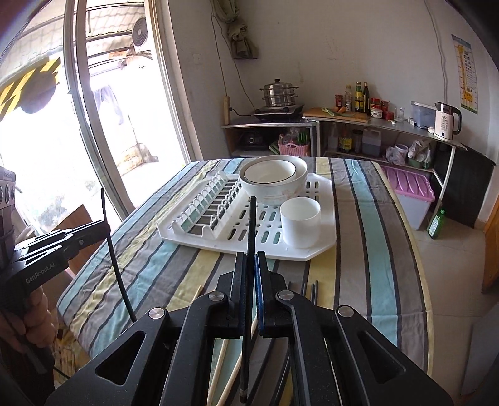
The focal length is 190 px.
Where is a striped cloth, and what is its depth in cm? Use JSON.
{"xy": [371, 271], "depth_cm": 25.3}
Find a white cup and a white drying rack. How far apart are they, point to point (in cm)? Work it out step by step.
White cup: at (300, 213), depth ≈ 31.9 cm
White drying rack: at (210, 217), depth ≈ 43.1 cm
Difference in the image plane ≈ 17.4 cm
Depth difference = 43.1 - 31.9 = 11.2 cm
Total distance = √(difference in the image plane² + depth difference²) = √(17.4² + 11.2²) = 20.7 cm
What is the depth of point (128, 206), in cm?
101.9
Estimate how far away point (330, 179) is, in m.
0.49
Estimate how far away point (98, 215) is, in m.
0.89
